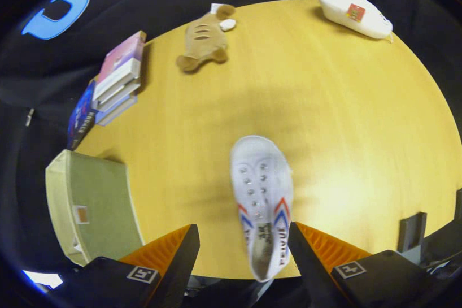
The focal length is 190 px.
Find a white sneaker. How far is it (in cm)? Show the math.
Pixel: (262, 182)
Edge pixels: (239, 212), (292, 202)
Span in the image = √((292 - 239)² + (212 - 202)²) = 54 px
True span ≈ 7.4 cm
Depth = focal length × true span / span in the image = 190 × 7.4 / 54 = 26.0 cm
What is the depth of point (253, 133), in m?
0.312
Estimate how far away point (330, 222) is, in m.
0.246
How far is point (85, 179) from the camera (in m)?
0.258
